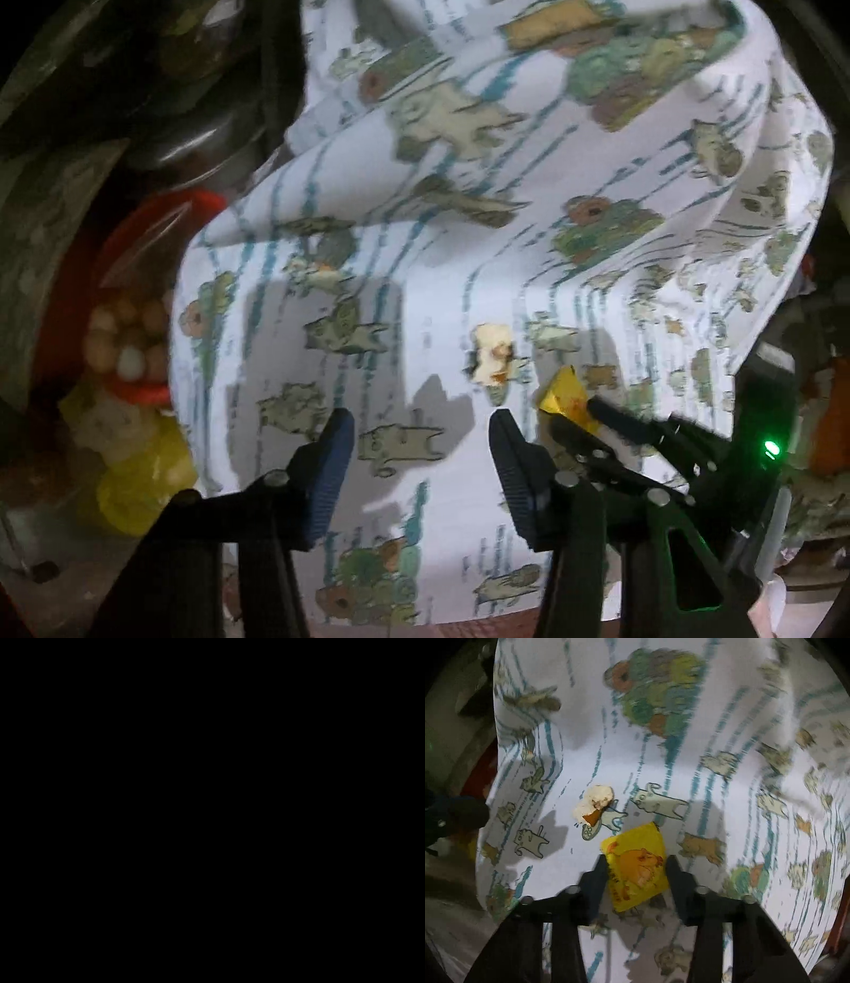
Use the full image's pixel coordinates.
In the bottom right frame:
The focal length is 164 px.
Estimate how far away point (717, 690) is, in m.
0.07
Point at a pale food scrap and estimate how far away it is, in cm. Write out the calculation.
Position in the image: (594, 804)
Edge pixels: (579, 823), (606, 785)
Apparent size = √((606 − 579)² + (823 − 785)²) = 47 px
Physical size ≈ 4.6 cm
Depth = focal length × physical size ÷ apparent size = 164 × 4.6 ÷ 47 = 16.1 cm
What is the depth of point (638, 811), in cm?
15.0
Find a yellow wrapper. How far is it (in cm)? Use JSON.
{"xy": [636, 867], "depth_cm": 11.7}
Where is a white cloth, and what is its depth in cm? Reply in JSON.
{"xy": [704, 797], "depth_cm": 15.0}
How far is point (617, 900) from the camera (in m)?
0.11
